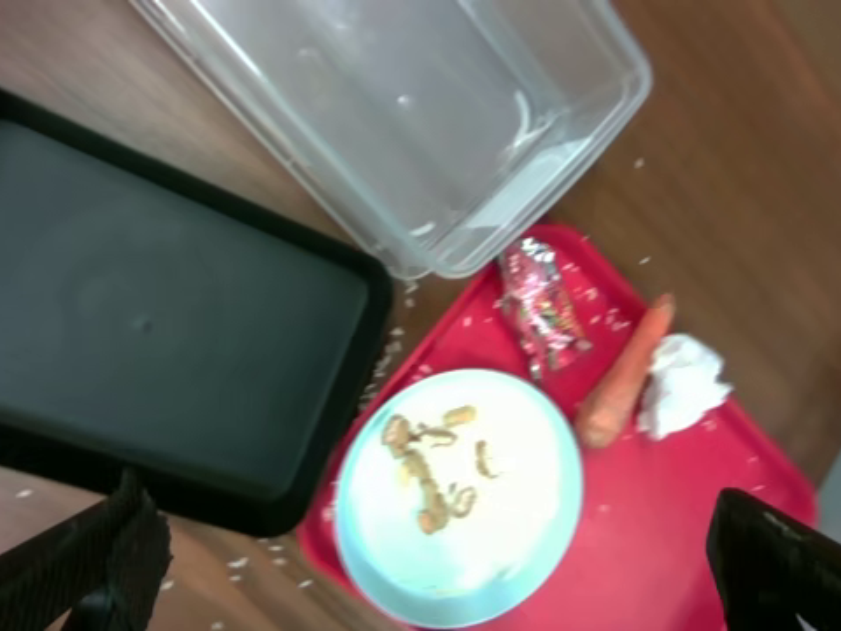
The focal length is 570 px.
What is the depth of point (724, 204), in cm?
48.7
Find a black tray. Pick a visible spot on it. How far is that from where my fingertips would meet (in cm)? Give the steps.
Where the fingertips would meet: at (431, 518), depth: about 9.5 cm
Black tray: at (130, 325), depth: about 34.8 cm
Ahead = object depth - fingertip depth = 34.8 - 9.5 = 25.3 cm
Right of the fingertips: about -18.8 cm
Down from the fingertips: about -2.9 cm
Total distance = sqrt(ahead^2 + right^2 + down^2) = sqrt(25.3^2 + (-18.8)^2 + (-2.9)^2) = 31.7 cm
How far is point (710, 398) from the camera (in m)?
0.440
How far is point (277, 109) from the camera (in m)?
0.370
